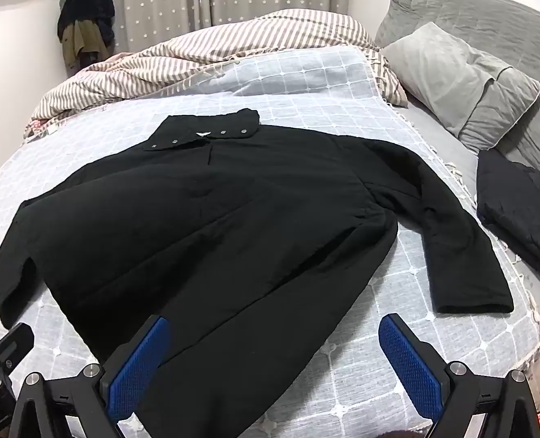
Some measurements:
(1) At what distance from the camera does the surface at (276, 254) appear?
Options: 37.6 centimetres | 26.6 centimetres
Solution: 26.6 centimetres
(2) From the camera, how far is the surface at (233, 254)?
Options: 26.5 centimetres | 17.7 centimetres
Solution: 26.5 centimetres
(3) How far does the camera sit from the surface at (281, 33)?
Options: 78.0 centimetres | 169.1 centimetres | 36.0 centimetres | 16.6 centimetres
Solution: 78.0 centimetres
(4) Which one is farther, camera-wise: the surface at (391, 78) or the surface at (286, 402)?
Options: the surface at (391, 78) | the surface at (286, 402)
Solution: the surface at (391, 78)
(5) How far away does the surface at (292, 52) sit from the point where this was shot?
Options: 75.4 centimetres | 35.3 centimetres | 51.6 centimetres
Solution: 75.4 centimetres
